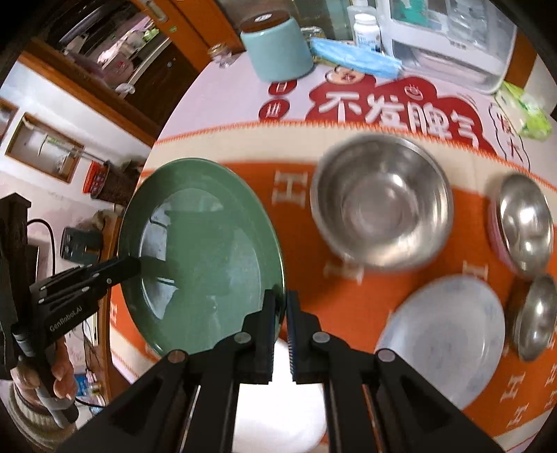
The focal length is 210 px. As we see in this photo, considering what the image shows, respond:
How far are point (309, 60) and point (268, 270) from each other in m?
0.399

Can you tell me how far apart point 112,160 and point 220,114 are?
1390mm

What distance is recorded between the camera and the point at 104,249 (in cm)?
105.6

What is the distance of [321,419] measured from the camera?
0.190 m

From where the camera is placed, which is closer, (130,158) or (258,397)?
(258,397)

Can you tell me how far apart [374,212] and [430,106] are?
9.05 inches

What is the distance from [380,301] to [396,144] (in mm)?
178

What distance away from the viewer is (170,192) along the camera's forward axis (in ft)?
0.528

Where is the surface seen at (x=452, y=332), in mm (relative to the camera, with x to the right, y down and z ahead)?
(201, 107, 169)

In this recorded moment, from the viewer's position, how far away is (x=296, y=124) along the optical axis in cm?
29.7

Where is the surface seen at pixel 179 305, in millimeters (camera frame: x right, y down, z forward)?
(-84, 55, 158)

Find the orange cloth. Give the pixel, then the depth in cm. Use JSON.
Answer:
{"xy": [348, 307], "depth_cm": 22.4}

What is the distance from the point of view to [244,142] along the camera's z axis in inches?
12.60

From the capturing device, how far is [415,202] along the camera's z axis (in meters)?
0.210

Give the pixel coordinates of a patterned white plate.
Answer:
[449,345]

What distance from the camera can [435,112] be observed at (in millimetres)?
227

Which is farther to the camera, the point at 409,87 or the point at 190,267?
the point at 409,87

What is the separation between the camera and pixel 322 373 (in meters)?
0.063

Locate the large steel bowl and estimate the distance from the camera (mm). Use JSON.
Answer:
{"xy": [381, 202], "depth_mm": 233}

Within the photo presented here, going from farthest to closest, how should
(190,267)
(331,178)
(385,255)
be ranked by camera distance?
(331,178) → (385,255) → (190,267)
